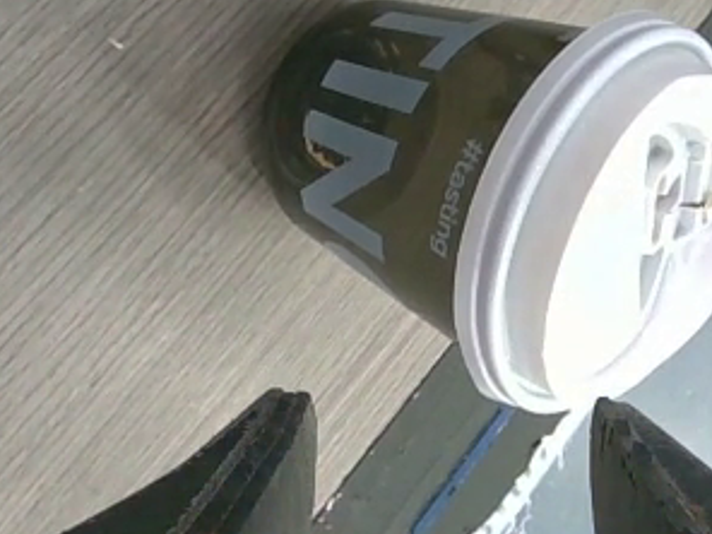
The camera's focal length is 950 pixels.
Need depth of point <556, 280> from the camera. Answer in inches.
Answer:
6.8 in from the camera.
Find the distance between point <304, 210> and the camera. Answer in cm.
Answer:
23.7 cm.
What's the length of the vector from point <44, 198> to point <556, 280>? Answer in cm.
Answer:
Approximately 11.3 cm.
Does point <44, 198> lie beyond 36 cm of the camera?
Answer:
Nope.
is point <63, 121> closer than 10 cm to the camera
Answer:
Nope.
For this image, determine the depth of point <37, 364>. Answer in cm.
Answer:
Roughly 22.8 cm from the viewpoint.
